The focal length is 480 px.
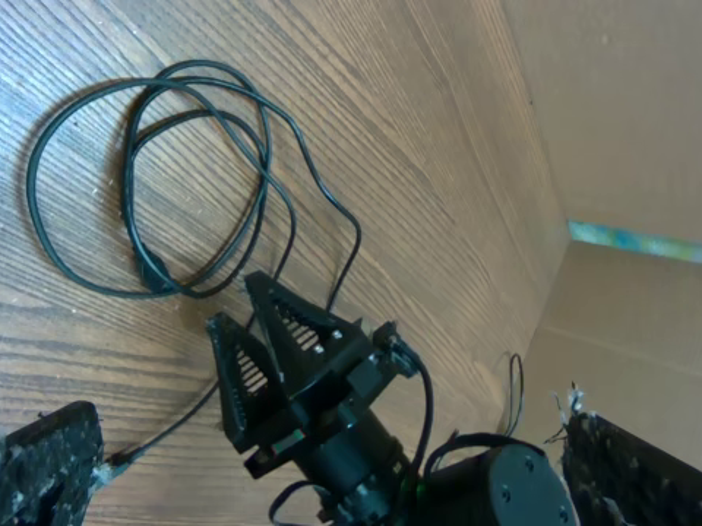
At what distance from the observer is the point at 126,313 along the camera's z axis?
30.5 cm

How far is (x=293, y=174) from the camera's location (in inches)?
15.31

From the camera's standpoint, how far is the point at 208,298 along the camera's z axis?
351mm

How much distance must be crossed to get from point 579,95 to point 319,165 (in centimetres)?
47.4

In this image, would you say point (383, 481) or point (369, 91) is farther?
point (369, 91)

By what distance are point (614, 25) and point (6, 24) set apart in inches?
23.86

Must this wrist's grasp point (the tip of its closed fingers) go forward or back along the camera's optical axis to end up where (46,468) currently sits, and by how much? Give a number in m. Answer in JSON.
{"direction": "back", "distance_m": 0.019}

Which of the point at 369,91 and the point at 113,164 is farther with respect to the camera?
the point at 369,91

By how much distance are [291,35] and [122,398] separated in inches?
11.33

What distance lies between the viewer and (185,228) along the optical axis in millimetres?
325

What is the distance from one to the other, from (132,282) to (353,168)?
0.740 ft

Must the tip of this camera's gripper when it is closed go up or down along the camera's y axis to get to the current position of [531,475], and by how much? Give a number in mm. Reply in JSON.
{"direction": "down", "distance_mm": 71}

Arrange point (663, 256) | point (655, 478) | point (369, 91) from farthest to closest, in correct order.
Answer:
point (663, 256), point (369, 91), point (655, 478)

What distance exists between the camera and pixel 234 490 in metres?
0.420

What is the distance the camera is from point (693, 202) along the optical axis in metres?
0.787

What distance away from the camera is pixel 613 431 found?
3.25 inches

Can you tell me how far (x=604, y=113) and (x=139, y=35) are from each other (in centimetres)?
65.1

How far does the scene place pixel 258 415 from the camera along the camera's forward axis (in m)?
0.293

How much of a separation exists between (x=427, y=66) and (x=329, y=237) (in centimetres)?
21.6

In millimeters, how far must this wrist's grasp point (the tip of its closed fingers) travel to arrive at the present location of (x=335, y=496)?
200

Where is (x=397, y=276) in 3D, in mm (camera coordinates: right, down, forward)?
(52, 16, 544)

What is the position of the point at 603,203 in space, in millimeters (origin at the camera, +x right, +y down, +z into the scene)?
(474, -112, 903)

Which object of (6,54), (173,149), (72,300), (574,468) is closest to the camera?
(574,468)

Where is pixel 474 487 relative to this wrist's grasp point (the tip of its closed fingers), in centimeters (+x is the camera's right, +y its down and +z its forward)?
(6.3, 7.4, 13.4)

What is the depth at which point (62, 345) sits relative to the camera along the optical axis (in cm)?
27.8

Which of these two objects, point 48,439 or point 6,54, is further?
point 6,54

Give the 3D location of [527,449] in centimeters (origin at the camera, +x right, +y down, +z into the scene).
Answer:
(9.0, 9.5, 24.3)
